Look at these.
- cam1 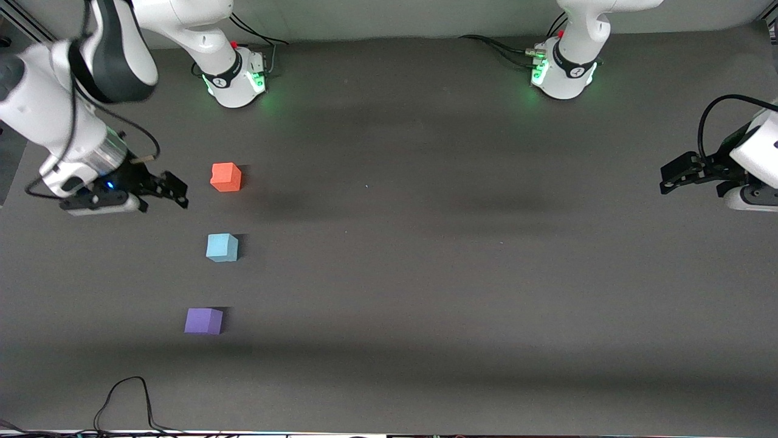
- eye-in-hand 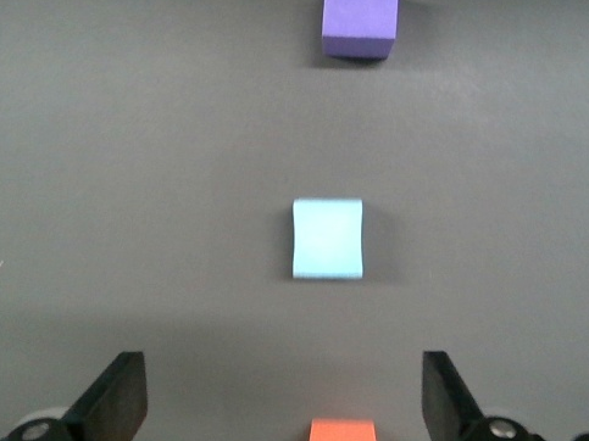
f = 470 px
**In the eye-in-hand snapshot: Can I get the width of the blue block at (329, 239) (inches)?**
About 2.5 inches across.

